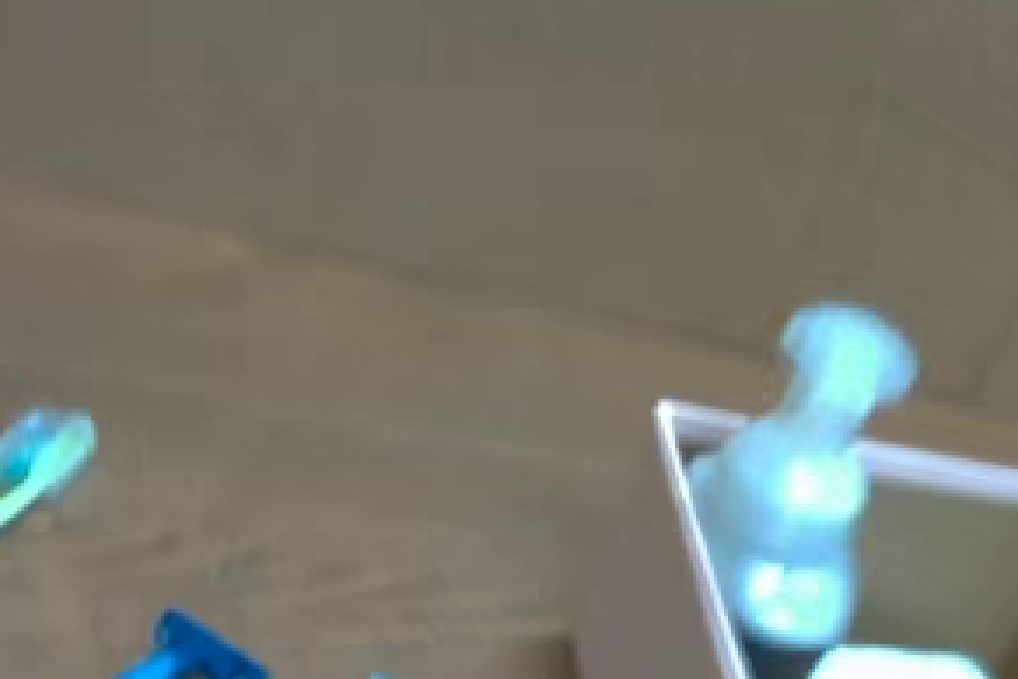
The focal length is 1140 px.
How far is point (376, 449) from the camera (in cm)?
47.5
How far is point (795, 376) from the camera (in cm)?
30.0
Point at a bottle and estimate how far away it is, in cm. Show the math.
Pixel: (778, 488)
Edge pixels: (694, 493), (850, 534)
Size in the image = sqrt((850 - 694)^2 + (534 - 493)^2) = 161 px
Actual size: about 4.5 cm
Depth = focal length * actual size / size in the image = 1140 * 4.5 / 161 = 31.9 cm
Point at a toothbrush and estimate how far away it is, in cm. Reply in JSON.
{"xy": [40, 453], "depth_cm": 39.1}
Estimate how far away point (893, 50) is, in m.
0.574
